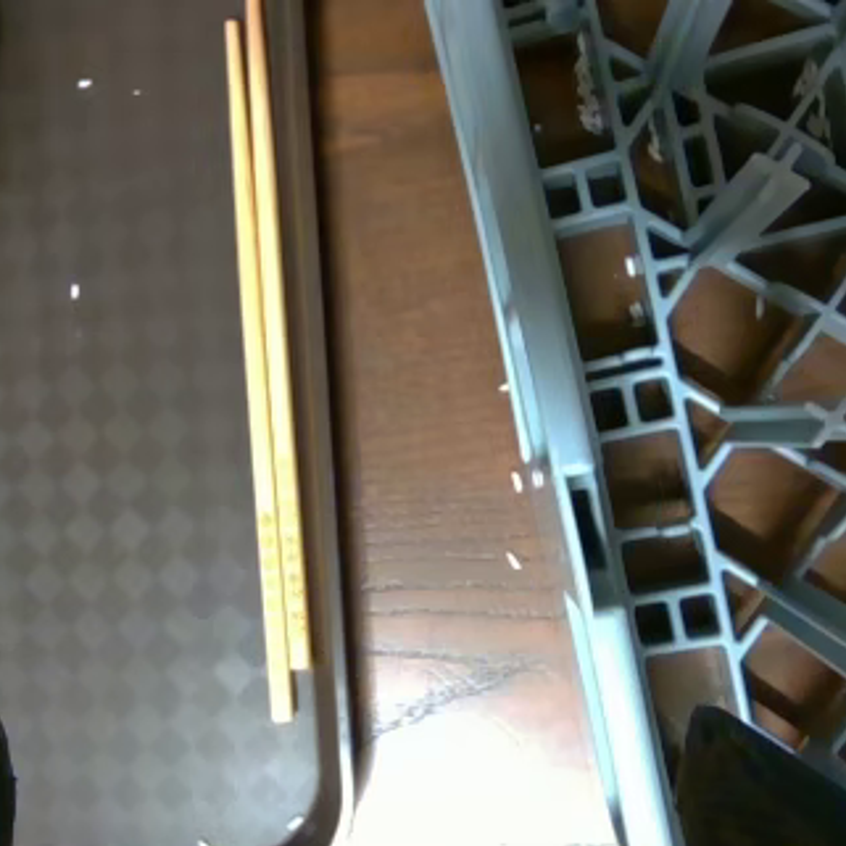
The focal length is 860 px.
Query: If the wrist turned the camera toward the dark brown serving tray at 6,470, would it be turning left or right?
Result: left
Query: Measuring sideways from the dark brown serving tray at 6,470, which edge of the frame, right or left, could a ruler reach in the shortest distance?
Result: left
